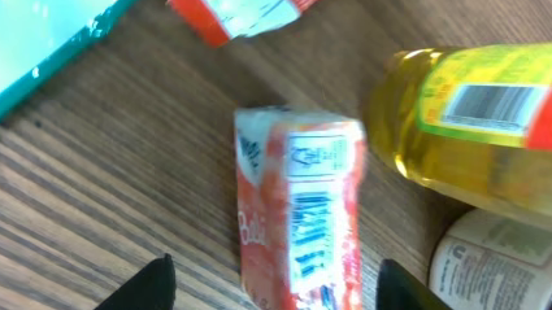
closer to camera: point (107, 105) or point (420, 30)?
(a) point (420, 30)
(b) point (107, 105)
b
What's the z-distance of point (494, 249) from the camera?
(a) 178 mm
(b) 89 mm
a
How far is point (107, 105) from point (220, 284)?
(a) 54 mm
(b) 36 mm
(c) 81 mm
c
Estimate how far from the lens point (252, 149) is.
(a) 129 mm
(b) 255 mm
a
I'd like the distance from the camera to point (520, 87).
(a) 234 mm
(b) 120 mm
b
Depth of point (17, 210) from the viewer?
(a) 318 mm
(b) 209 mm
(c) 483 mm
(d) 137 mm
d
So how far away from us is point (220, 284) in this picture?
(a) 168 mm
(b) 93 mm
a
